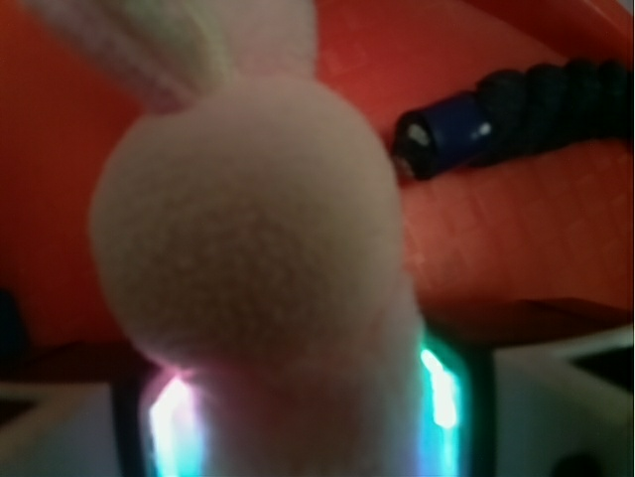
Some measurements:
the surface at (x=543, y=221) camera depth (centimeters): 7
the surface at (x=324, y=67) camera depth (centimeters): 7
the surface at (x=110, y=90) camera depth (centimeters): 7
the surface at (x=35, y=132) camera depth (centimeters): 7
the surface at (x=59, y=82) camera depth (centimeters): 7
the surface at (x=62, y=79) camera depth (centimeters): 7
